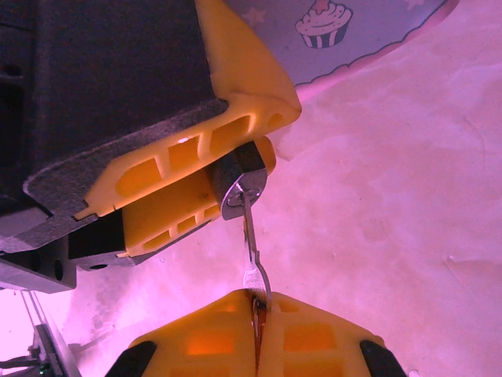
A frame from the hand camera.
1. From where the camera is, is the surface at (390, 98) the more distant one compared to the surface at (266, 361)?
yes
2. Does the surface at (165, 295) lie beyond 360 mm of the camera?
no
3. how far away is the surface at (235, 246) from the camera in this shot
178 mm
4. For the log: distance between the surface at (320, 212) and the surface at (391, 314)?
49 mm
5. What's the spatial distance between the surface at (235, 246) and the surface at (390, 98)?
111 mm
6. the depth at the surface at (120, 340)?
276 mm
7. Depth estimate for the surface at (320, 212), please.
141 mm
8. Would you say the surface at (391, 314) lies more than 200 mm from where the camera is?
no
